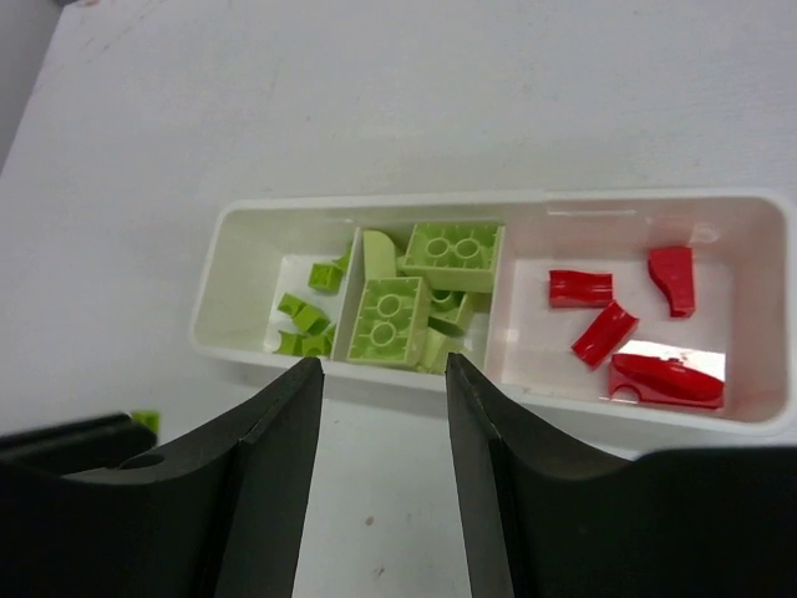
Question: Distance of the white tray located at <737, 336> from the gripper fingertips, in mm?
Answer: That's about 181 mm.

